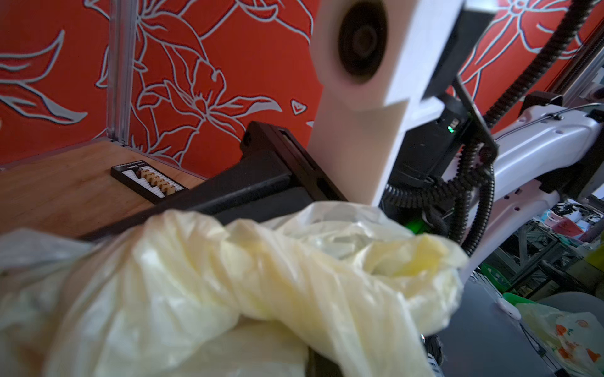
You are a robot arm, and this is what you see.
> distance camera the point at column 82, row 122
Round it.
Looking through the camera, the point at column 82, row 122 is about 50 centimeters away.
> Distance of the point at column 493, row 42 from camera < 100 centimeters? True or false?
True.
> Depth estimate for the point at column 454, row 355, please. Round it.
In this image, the depth of the point at column 454, row 355 is roughly 43 centimeters.
